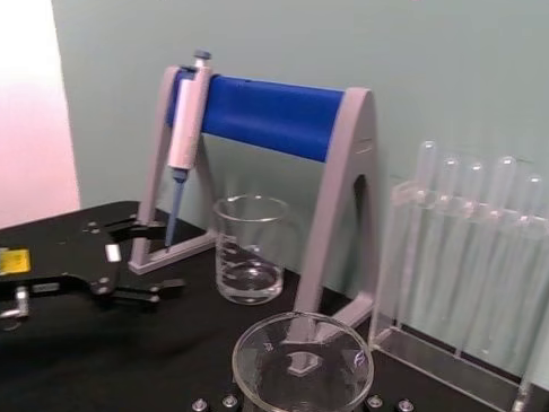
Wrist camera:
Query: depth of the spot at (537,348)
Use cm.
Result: 42.6 cm
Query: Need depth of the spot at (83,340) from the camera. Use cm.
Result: 47.6 cm
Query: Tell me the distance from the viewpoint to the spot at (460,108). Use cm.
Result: 43.2 cm
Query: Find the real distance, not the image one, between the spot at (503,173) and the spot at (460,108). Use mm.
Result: 98 mm
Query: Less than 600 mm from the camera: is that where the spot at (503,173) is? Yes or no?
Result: yes
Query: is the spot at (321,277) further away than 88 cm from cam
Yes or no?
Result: no
